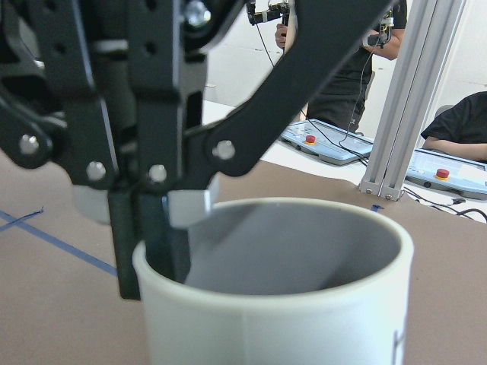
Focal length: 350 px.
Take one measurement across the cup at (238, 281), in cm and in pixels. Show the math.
Actual span ≈ 7.2 cm
Endpoints: (139, 281), (408, 281)
Apparent span = 408 - 139 = 269 px
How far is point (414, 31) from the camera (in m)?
0.49
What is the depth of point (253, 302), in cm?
7.5
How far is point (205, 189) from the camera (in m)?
0.10
